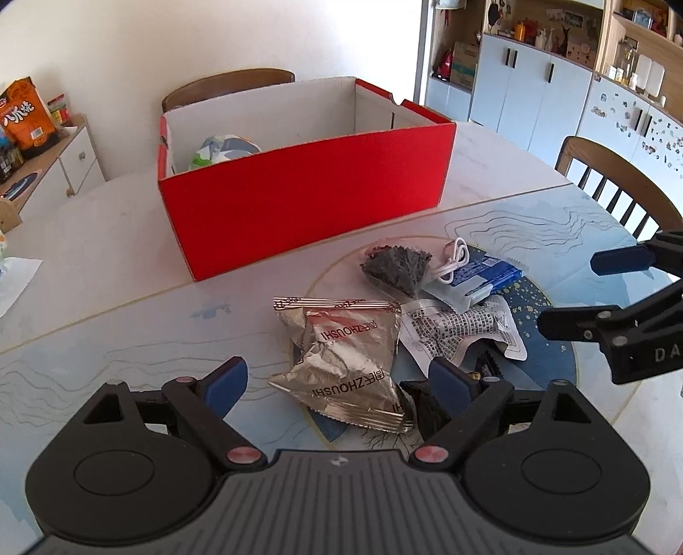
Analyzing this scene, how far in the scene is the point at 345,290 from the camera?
27.1 cm

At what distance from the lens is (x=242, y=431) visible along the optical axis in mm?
187

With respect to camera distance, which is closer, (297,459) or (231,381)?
(297,459)

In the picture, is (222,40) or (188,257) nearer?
(188,257)

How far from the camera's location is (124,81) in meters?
0.706

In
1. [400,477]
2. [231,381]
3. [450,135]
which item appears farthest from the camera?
[450,135]

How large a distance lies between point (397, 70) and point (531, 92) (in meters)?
1.316

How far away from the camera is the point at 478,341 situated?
0.728 feet

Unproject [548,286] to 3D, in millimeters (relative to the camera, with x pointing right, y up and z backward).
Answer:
(216, -3, -277)

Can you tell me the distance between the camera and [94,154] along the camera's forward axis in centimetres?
78.3

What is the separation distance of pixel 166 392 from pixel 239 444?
1.39 inches

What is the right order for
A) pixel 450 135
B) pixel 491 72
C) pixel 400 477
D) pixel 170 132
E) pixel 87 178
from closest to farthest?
pixel 400 477 → pixel 450 135 → pixel 170 132 → pixel 87 178 → pixel 491 72

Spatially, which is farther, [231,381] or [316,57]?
[316,57]

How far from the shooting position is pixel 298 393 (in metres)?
0.188

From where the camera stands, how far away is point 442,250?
1.007ft

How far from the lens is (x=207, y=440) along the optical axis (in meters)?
0.063

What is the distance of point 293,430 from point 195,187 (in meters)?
0.182

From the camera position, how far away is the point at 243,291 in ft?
0.880

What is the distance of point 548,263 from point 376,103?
296mm

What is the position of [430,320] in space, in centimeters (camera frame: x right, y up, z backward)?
(7.0, -2.8, -23.6)

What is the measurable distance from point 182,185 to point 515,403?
23.1 centimetres

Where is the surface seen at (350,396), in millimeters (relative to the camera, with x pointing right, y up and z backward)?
(8, -68, -184)

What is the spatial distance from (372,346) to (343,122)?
37.1 centimetres
